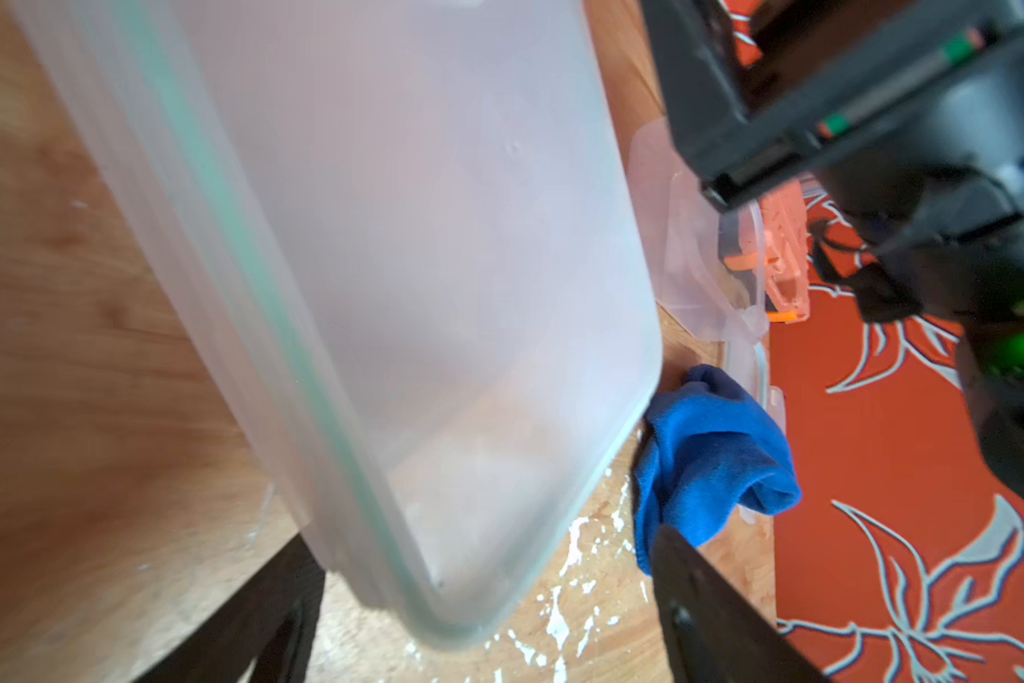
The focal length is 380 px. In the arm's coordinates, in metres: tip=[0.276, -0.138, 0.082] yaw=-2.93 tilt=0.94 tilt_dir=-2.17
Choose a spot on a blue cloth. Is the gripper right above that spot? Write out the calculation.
Blue cloth: at (714, 461)
Going straight down, the gripper lands at: (360, 493)
Gap right in the image ≈ 0.232 m
Gap up in the image ≈ -0.014 m (measured parallel to the ground, though from here the point appears above the landing spot)
Image right, in the arm's axes = (cos(yaw), sin(yaw)) = (cos(-2.93), sin(-2.93)) = (-0.978, -0.210)
Image up, in the arm's axes = (-sin(yaw), cos(yaw)) = (0.210, -0.978)
Move = gap right × image right + gap up × image up = 0.232 × (-0.978, -0.210) + (-0.014) × (0.210, -0.978) = (-0.230, -0.035) m
Goal = tip + move = (0.276, -0.138) + (-0.230, -0.035) = (0.046, -0.173) m
Distance to move = √((-0.230)² + (-0.035)²) = 0.233 m
Lined up (within 0.02 m)? 0.233 ≥ 0.02, so no
